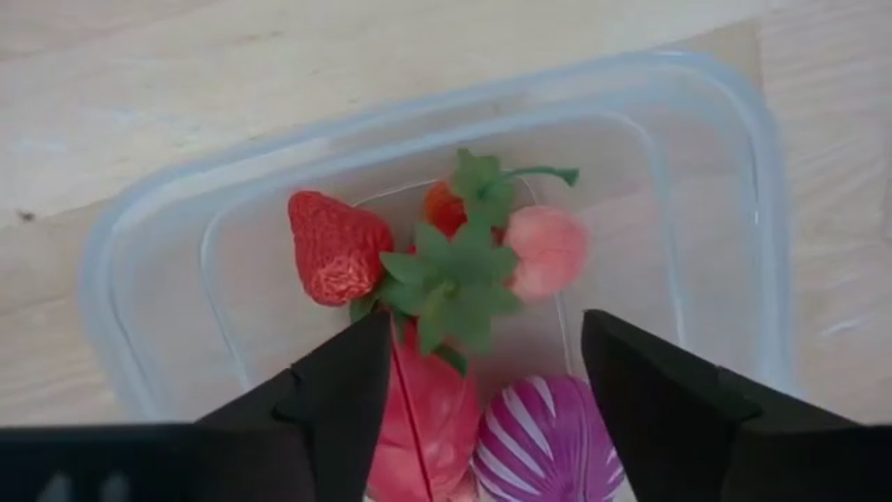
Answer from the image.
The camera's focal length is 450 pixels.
If a caption for this image read 'the strawberry at column 335, row 247 is on the left, the purple striped ball is on the right', would the caption contain an error?
no
From the camera's view, which side of the strawberry at column 335, row 247 faces away from the purple striped ball, right or left, so a sideways reach there won't hit the purple striped ball?
left
